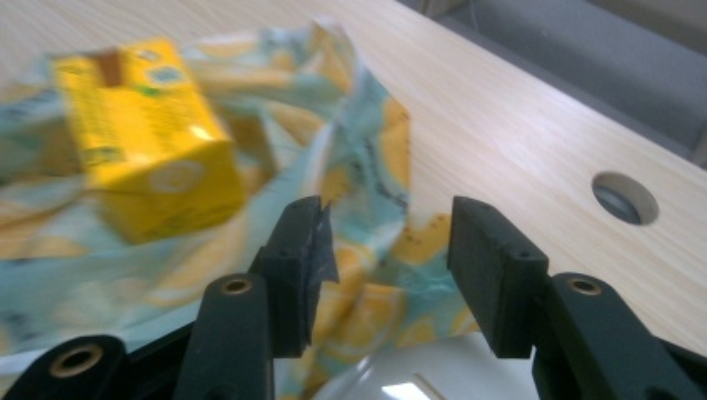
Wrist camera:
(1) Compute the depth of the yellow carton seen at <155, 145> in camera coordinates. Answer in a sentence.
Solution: The camera's distance to the yellow carton seen at <155, 145> comes out to 0.113 m.
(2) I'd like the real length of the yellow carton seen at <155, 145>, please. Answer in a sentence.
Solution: The longest measurement of the yellow carton seen at <155, 145> is around 0.074 m.
